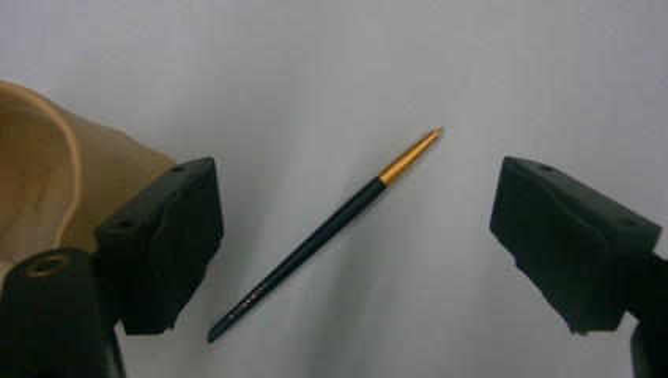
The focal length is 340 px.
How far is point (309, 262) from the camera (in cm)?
16.7
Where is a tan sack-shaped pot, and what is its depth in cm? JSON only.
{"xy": [48, 148], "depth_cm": 13.7}
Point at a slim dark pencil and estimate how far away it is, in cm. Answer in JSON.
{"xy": [363, 199], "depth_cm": 16.6}
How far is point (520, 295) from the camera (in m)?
0.16
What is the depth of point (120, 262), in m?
0.07
